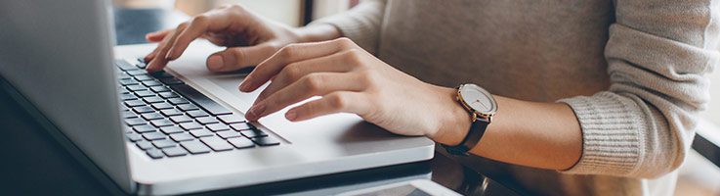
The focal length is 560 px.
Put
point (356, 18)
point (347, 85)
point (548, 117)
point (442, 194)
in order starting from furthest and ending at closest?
point (356, 18) → point (548, 117) → point (347, 85) → point (442, 194)

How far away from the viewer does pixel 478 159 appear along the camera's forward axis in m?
0.78

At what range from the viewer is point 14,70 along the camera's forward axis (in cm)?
52

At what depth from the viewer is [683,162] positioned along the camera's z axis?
24.7 inches

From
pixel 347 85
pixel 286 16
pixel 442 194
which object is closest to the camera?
pixel 442 194

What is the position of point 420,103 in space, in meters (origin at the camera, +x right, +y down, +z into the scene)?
(0.05, 0.00, 0.49)

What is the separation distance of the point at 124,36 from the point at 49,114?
502 millimetres

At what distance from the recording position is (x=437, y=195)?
0.38 metres

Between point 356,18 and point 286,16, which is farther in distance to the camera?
point 286,16

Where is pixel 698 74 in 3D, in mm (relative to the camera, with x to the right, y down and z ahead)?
(367, -25, 608)

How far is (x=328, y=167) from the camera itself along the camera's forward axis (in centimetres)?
41

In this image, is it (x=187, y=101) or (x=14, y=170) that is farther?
(x=187, y=101)

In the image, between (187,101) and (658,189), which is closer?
(187,101)

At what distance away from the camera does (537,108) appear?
1.94 ft

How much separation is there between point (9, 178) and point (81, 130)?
5 cm

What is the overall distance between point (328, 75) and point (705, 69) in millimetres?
423

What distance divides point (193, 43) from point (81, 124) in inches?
16.7

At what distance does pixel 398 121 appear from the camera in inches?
18.0

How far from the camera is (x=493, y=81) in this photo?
84cm

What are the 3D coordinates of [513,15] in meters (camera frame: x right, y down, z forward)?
(0.22, -0.12, 0.81)

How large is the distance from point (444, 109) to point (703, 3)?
312 millimetres

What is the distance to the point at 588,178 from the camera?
74cm

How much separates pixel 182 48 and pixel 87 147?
286 millimetres
